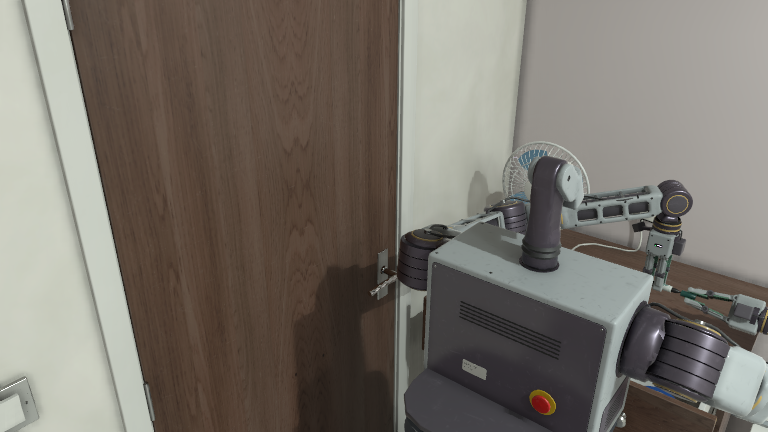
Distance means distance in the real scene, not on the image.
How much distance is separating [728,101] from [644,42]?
11.10 inches

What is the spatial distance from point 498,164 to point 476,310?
110.1 centimetres

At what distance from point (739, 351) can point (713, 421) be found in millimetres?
471

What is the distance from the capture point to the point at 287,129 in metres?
1.26

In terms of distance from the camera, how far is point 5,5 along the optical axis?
2.602 feet

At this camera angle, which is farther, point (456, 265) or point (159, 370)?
point (159, 370)

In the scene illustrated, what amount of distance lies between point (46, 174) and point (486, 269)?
0.71 meters

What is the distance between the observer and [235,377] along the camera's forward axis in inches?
52.65

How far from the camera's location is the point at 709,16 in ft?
5.26

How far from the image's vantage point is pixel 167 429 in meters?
1.22

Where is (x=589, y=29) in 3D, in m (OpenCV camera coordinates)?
(0.623, -0.565, 1.814)

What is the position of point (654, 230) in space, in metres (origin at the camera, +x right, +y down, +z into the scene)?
(0.667, 0.036, 1.476)

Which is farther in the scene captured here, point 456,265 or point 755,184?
point 755,184

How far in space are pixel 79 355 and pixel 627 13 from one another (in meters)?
1.64

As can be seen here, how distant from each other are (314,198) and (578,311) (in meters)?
0.68

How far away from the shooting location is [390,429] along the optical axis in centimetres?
198.3

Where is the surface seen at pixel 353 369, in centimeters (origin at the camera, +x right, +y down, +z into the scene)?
(-8.7, 43.8, 170.8)

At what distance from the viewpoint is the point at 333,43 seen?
1295 millimetres

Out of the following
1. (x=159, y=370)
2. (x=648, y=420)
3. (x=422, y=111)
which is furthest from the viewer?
(x=422, y=111)

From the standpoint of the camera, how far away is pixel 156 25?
0.97 meters

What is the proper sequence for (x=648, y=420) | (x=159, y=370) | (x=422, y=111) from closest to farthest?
(x=159, y=370)
(x=648, y=420)
(x=422, y=111)

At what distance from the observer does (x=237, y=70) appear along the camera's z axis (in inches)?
44.02

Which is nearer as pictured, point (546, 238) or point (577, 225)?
point (546, 238)
